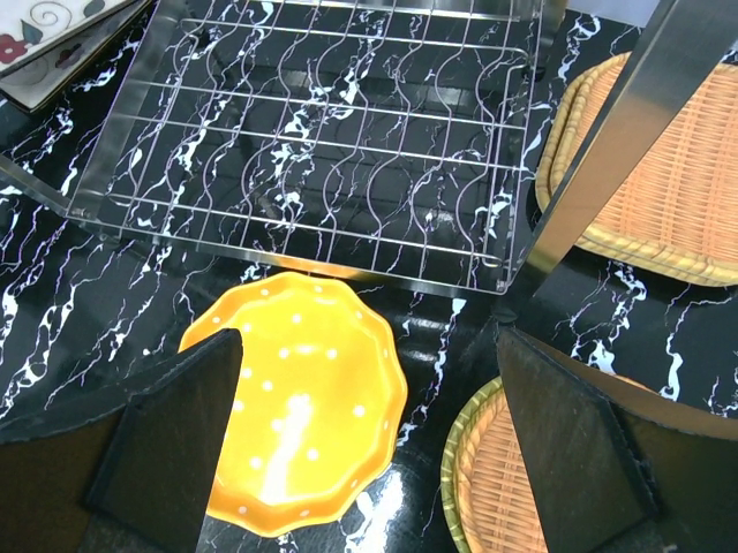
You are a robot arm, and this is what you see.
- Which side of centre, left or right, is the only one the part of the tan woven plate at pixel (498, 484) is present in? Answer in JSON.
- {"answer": "right"}
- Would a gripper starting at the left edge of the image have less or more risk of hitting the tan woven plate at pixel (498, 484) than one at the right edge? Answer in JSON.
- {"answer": "less"}
